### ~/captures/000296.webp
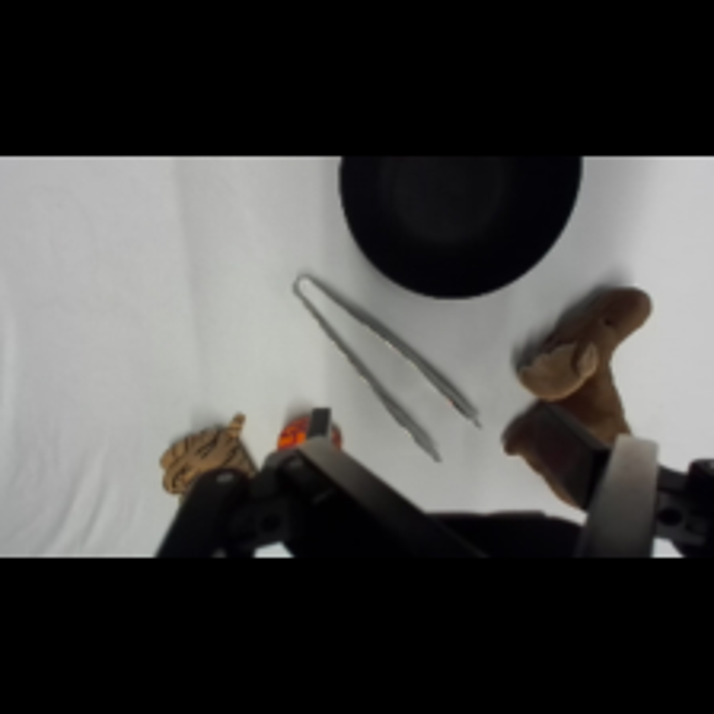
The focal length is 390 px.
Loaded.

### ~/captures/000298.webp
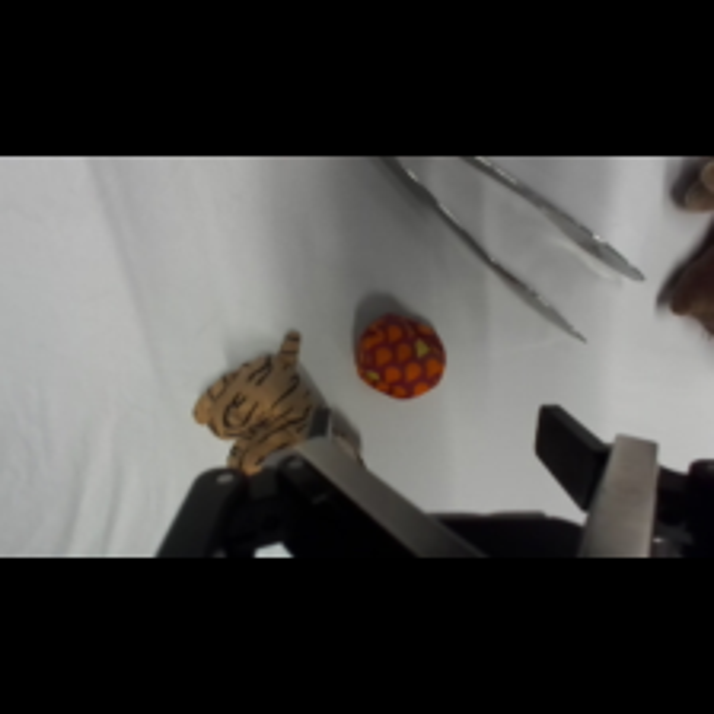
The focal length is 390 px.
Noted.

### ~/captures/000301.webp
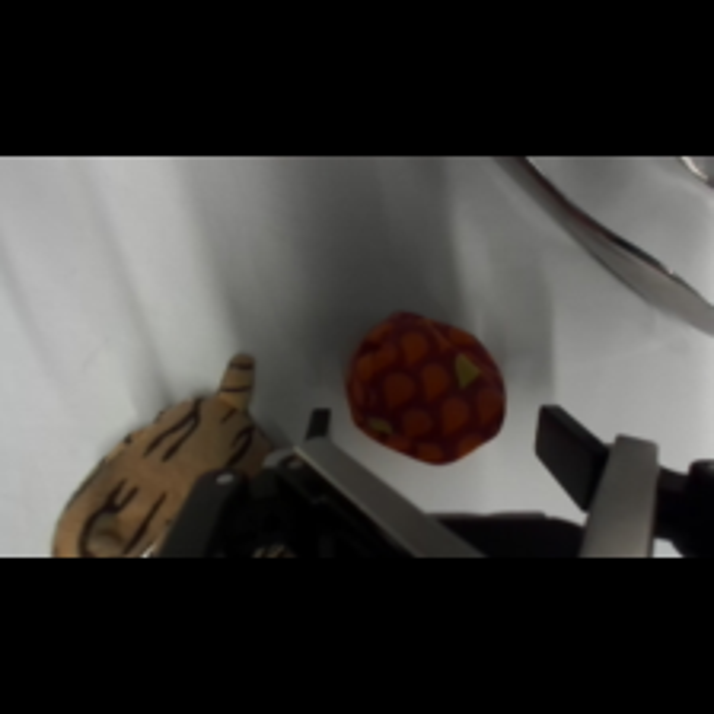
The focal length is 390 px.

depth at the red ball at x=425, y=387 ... 150 mm
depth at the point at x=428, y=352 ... 151 mm
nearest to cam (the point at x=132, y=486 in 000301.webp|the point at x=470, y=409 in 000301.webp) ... the point at x=132, y=486 in 000301.webp
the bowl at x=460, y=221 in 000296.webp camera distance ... 348 mm
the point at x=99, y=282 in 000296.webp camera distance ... 388 mm
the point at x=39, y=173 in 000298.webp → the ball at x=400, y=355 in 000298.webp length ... 282 mm
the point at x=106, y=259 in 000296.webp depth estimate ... 380 mm
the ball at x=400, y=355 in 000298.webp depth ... 272 mm
